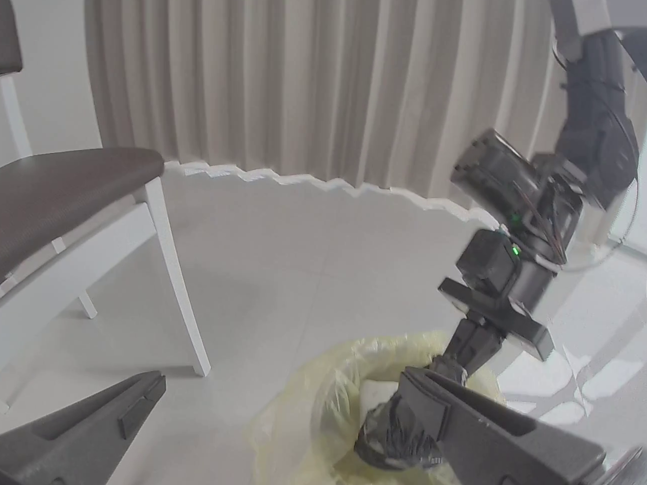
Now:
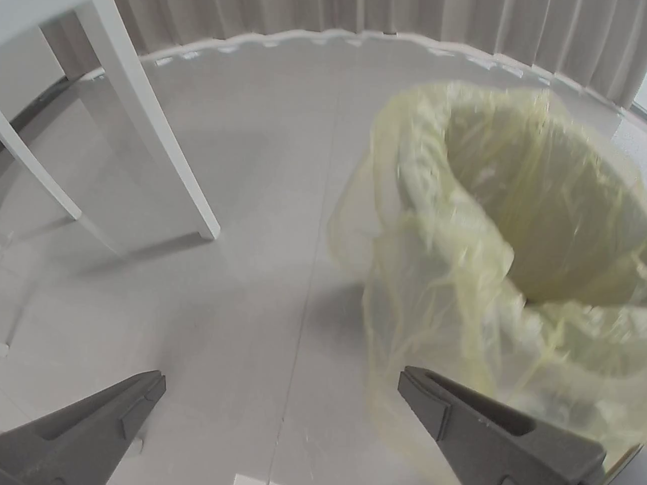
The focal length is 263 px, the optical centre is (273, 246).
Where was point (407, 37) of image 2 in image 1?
[399, 192]
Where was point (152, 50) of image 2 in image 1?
[184, 161]
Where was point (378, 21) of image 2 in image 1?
[376, 176]
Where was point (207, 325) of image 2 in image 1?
[188, 438]
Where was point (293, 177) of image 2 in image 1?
[274, 332]
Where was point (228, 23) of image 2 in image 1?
[251, 157]
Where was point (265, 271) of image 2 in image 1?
[238, 407]
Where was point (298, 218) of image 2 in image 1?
[271, 369]
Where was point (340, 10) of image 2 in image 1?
[346, 164]
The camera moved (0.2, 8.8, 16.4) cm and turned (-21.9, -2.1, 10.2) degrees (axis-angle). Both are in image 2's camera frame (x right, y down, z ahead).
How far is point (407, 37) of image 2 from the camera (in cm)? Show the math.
Same point in image 1: (399, 192)
Lens distortion: too large to triangulate
Estimated depth ~ 89.6 cm
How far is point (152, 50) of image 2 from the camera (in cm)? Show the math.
Same point in image 1: (184, 161)
Lens distortion: too large to triangulate
Estimated depth ~ 121.0 cm
